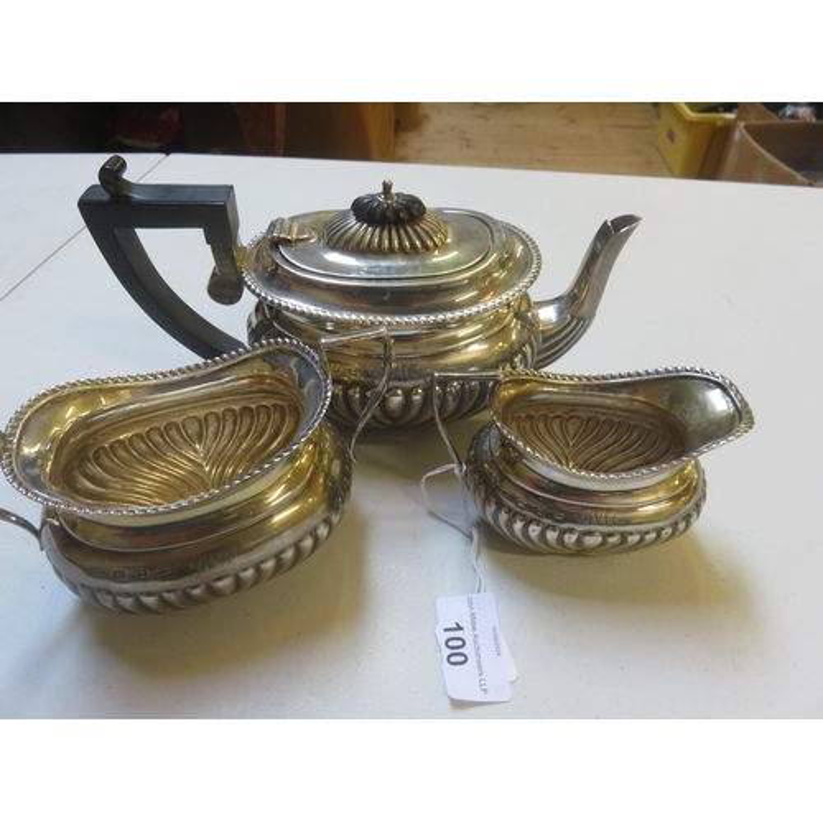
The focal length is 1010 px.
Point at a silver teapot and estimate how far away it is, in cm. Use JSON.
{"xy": [361, 290], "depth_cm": 45.2}
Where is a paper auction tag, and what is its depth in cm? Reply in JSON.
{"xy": [474, 649], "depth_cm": 43.2}
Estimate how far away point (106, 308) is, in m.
0.628
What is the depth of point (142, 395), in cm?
45.8
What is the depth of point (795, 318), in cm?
62.0
